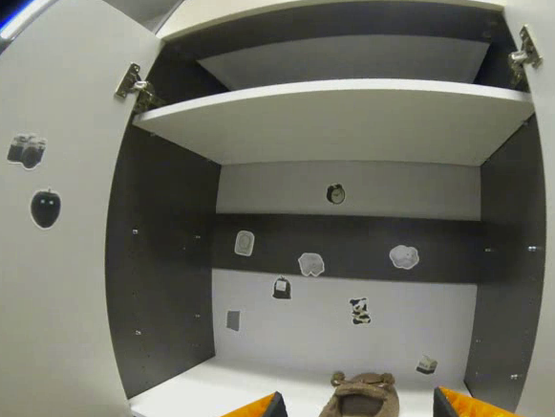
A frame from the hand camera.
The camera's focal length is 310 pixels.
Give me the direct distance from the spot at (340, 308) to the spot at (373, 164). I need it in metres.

0.297 m

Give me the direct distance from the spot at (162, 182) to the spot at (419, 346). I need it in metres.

0.538 m

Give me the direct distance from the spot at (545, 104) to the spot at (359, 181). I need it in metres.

0.370 m

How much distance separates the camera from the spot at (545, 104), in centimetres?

16.8 cm

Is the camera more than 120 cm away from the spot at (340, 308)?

No

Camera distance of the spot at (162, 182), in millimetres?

471 mm

